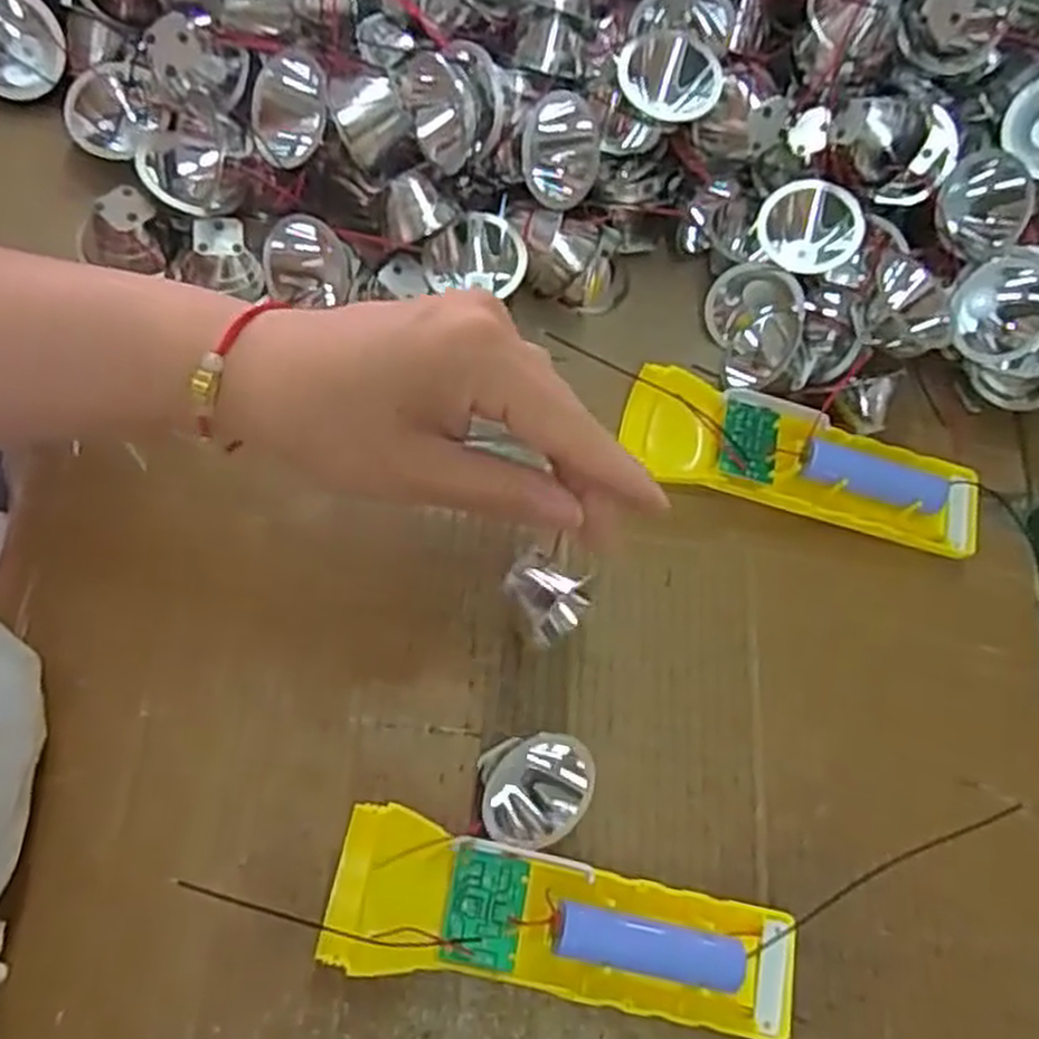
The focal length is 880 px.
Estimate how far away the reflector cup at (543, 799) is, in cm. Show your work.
Opposite edges: (538, 733), (537, 853)
Physical span ≈ 4.3 cm
Apparent span = √((538 - 537)² + (853 - 733)²) = 120 px
Distance = focal length · physical span / apparent span = 880 · 4.3 / 120 = 31.5 cm
